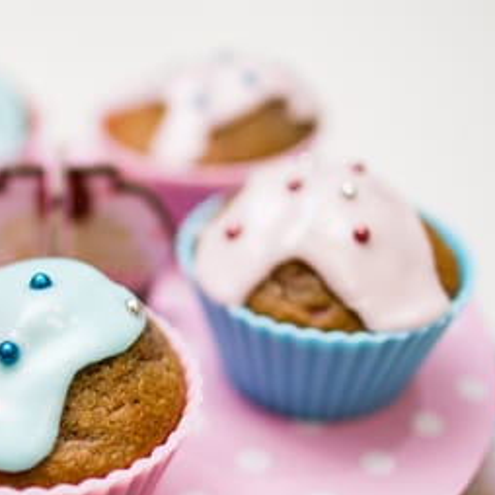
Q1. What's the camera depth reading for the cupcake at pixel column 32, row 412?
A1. 35.0 centimetres

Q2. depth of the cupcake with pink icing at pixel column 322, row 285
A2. 39.6 centimetres

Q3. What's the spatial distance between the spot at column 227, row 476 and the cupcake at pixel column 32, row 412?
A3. 6.5 centimetres

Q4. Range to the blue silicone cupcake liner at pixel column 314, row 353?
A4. 39.6 centimetres

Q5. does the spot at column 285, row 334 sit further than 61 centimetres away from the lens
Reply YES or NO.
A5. NO

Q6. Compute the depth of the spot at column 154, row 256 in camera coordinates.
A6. 47.2 centimetres

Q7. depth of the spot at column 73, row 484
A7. 35.2 centimetres

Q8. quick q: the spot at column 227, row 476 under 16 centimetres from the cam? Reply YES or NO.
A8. NO

